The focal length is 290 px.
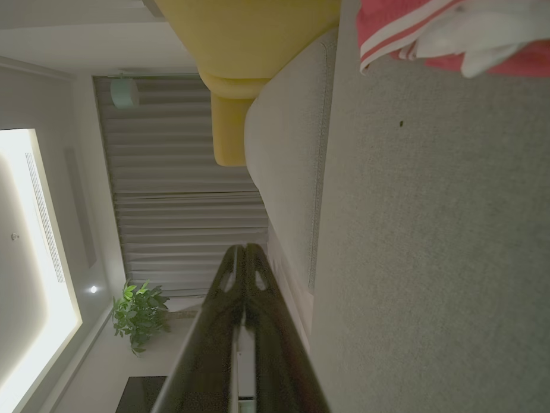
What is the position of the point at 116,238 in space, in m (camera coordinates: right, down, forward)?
(-2.126, 0.422, 3.717)

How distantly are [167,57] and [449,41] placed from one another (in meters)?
2.722

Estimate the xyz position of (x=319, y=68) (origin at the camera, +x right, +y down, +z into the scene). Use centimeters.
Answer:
(7.7, -24.7, 55.9)

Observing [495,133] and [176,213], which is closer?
[495,133]

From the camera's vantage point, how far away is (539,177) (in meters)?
0.126

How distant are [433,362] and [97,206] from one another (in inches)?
162.91

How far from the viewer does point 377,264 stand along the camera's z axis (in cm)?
23.9

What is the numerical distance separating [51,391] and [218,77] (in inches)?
129.20

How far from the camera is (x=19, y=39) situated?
64.96 inches

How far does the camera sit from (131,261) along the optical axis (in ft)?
12.747

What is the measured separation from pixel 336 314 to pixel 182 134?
11.637ft

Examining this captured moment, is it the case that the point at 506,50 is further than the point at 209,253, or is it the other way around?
the point at 209,253

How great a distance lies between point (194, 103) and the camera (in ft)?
11.331

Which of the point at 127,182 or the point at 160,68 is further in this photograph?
the point at 127,182

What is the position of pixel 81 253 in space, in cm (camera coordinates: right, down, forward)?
(-235.3, 55.9, 328.3)

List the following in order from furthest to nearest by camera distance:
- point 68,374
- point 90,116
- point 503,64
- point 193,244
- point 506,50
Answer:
point 193,244
point 90,116
point 68,374
point 503,64
point 506,50

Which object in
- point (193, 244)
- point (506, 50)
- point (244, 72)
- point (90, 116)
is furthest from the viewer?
point (193, 244)

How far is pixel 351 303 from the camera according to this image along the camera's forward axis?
286 mm

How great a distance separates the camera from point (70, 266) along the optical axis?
304.2 cm

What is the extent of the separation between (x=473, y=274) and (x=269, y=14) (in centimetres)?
57.5

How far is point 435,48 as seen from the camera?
0.155m

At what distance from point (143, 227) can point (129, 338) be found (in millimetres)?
1415

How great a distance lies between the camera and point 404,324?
0.665 feet
